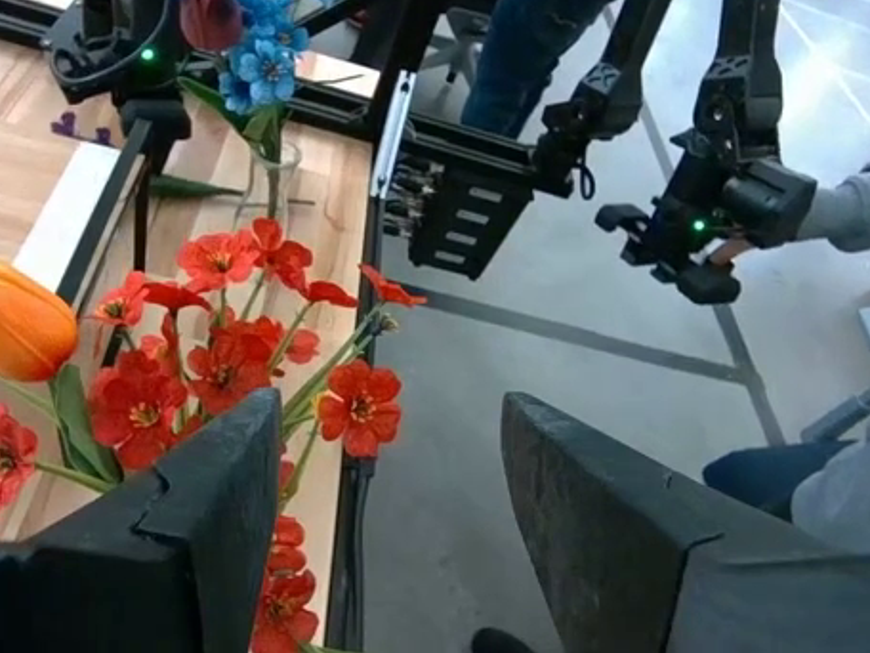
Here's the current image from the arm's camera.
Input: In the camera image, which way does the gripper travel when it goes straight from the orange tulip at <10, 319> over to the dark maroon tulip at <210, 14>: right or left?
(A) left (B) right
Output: B
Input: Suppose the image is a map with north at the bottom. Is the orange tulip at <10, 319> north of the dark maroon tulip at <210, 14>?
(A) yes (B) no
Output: A
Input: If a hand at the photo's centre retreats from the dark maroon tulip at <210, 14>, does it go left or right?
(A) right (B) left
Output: A
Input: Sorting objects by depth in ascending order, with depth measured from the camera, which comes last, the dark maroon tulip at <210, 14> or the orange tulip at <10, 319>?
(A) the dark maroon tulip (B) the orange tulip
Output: A
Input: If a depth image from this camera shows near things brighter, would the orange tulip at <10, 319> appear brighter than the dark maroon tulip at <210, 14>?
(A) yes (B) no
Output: A
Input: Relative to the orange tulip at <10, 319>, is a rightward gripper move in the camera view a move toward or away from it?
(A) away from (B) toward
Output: A
